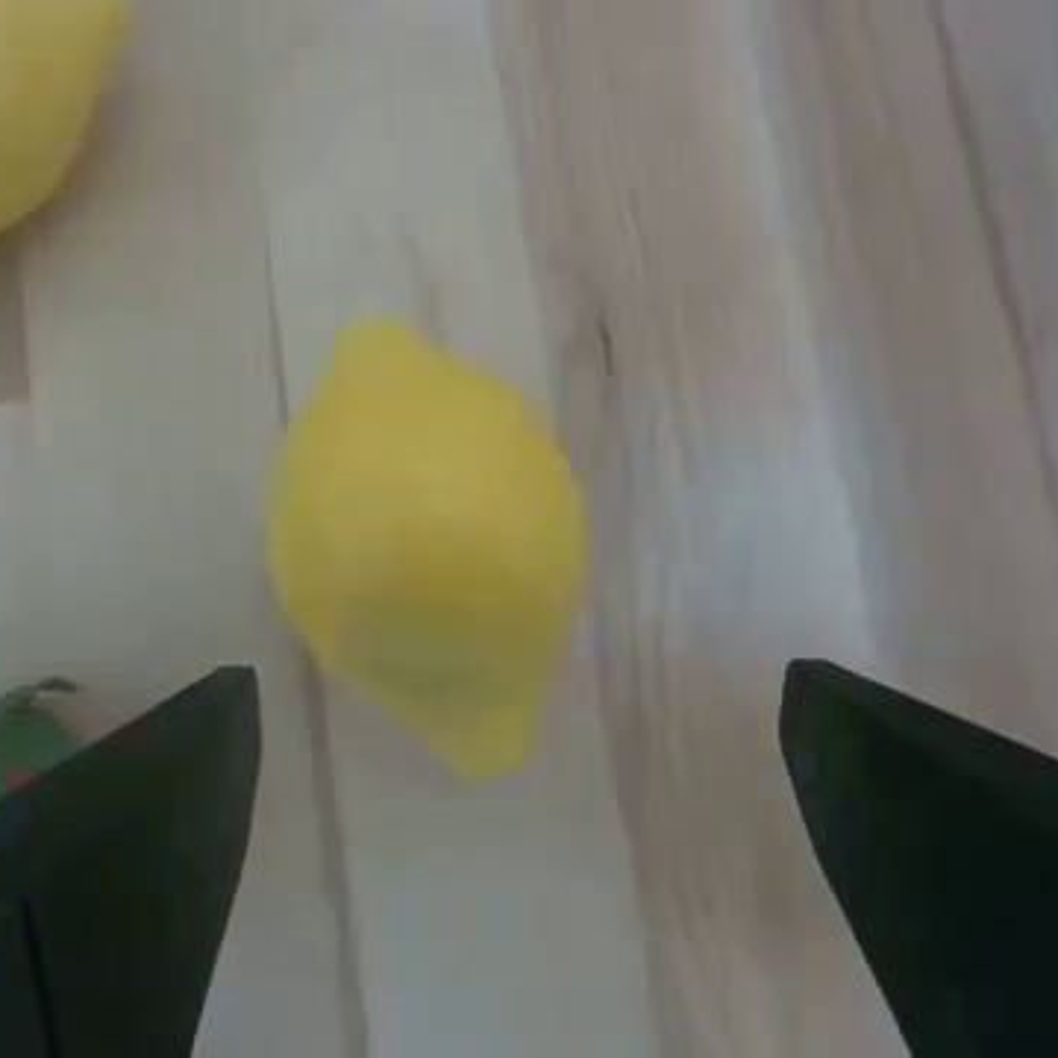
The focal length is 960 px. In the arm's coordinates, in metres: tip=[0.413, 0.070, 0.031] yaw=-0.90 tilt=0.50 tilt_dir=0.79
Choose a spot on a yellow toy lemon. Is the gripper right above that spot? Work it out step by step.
Yellow toy lemon: at (424, 553)
Where the gripper would land: (519, 693)
Error right in the picture ≈ -0.012 m
Error up in the picture ≈ 0.017 m
Picture right, in the arm's axes = (cos(yaw), sin(yaw)) = (cos(-0.90), sin(-0.90)) = (0.622, -0.783)
Picture up, in the arm's axes = (-sin(yaw), cos(yaw)) = (0.783, 0.622)
Move = error right × picture right + error up × picture up = -0.012 × (0.622, -0.783) + 0.017 × (0.783, 0.622) = (0.006, 0.020) m
New position = tip + move = (0.413, 0.070) + (0.006, 0.020) = (0.419, 0.090) m
Distance to move = √(0.006² + 0.020²) = 0.021 m
Lined up (within 0.02 m)? 0.021 ≥ 0.02, so no
